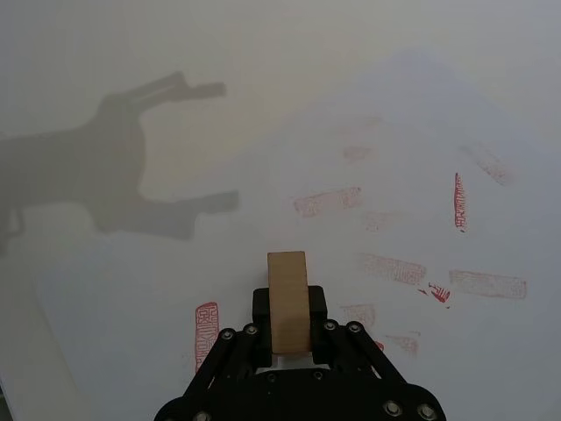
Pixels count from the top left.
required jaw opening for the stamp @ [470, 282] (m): 0.012
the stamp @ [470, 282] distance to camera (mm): 182
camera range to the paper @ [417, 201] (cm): 19.8
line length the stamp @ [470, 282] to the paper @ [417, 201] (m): 0.051
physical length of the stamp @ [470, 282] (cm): 3.8
